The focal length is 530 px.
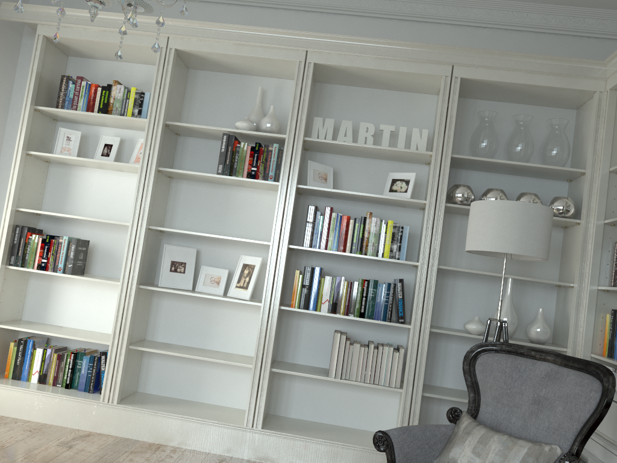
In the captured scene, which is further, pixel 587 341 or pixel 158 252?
pixel 158 252

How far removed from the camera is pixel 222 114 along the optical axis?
158 inches

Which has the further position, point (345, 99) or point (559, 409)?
point (345, 99)

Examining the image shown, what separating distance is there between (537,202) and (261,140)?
6.23ft

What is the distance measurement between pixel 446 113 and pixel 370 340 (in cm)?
161

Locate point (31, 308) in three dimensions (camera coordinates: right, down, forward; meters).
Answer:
(-2.09, 0.58, 4.02)

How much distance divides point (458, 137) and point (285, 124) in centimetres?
126

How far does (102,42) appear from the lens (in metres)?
3.77

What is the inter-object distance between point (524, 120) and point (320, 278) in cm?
175

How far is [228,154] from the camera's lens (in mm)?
3644

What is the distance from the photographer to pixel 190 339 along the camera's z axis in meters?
3.89

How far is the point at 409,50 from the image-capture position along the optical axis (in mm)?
3519

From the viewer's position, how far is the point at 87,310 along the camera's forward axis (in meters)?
3.98

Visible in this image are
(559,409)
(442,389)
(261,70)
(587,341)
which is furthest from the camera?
(261,70)

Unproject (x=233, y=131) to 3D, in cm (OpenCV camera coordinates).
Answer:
(-51, -69, 365)

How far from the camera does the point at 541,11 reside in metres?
3.81

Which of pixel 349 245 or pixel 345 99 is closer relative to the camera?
pixel 349 245

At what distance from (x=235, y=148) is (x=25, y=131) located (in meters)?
1.49

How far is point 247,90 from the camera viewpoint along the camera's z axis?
4013 millimetres

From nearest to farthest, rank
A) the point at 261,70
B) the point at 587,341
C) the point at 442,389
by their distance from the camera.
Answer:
the point at 587,341 → the point at 442,389 → the point at 261,70

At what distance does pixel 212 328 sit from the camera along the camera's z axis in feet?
12.7

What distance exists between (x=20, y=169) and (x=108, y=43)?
3.54 feet

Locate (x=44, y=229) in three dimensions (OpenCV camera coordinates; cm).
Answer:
(-200, -1, 406)
